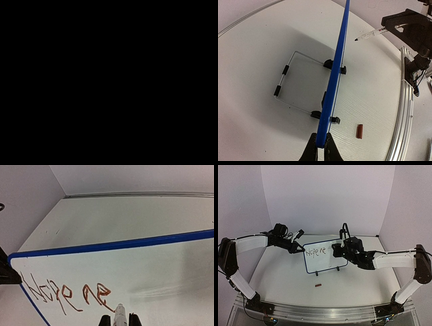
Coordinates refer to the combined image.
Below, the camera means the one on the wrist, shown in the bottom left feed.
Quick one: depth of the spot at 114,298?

around 18.1 cm

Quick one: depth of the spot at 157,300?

around 16.5 cm

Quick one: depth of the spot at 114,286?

around 17.2 cm

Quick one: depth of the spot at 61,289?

around 20.1 cm

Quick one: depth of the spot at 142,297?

around 16.8 cm

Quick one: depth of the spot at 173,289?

around 15.2 cm

